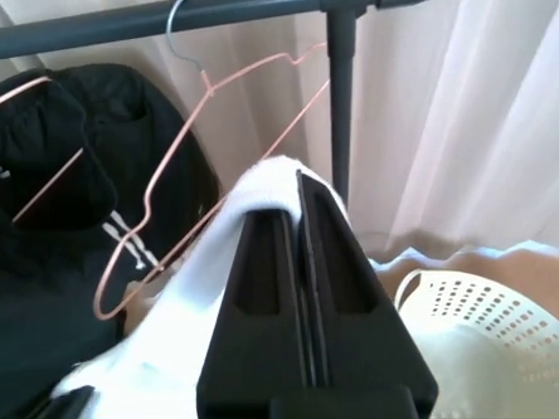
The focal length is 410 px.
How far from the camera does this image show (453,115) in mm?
809

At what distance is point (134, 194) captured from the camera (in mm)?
622

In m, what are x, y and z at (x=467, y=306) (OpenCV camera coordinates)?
(0.539, 0.277, 1.195)

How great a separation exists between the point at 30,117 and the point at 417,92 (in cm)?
63.2

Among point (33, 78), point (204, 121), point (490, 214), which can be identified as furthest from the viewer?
point (490, 214)

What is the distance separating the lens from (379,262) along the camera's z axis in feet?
4.557

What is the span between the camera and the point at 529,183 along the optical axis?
3.396 ft

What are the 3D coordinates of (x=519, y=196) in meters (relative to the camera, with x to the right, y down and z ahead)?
(0.622, -0.033, 1.085)

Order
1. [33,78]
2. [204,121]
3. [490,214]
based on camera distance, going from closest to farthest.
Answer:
[33,78]
[204,121]
[490,214]

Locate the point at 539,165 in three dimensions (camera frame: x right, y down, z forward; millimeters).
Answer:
(607, -103, 975)

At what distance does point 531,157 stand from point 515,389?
64.9cm

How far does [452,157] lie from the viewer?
3.053 feet

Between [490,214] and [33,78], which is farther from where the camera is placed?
[490,214]

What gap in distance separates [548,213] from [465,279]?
0.311 meters

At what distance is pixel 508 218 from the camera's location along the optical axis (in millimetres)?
1179

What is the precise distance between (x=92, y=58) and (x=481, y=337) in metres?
1.245

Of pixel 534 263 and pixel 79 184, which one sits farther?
pixel 534 263

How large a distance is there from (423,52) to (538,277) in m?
1.054

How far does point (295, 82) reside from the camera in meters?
0.707

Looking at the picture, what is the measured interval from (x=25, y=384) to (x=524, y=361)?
1.193m

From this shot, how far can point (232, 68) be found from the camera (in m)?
0.690

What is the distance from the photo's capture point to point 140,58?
649 mm

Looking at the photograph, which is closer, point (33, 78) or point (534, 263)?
point (33, 78)
